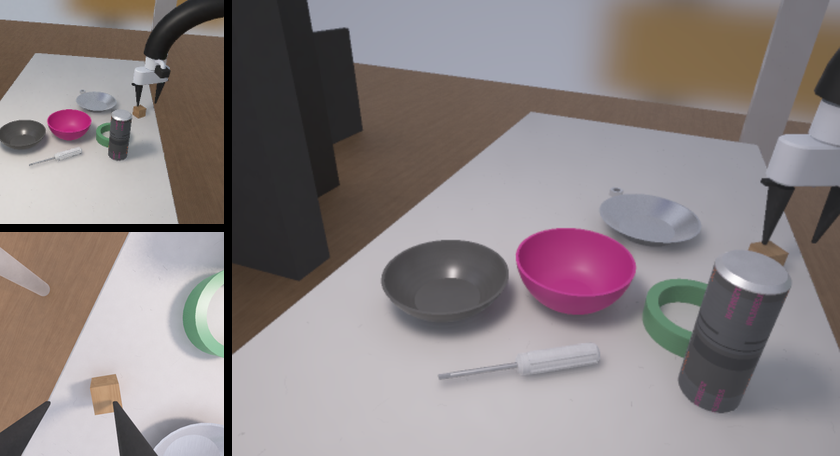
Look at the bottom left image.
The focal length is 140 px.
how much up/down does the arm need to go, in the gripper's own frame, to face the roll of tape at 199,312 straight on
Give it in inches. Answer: Roughly 3.7 inches up.
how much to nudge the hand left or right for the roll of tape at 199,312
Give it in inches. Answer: Estimate: 4.9 inches to the right.
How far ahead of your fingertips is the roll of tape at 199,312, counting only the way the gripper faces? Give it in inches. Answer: 0.4 inches forward.
